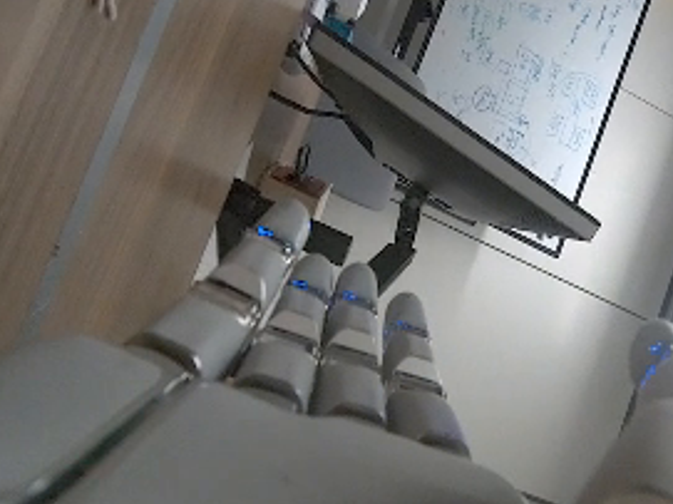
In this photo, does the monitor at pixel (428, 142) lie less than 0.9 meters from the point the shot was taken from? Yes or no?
Yes.
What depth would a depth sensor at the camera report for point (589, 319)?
Approx. 2.24 meters.
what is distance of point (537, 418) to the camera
Approx. 2.22 meters.
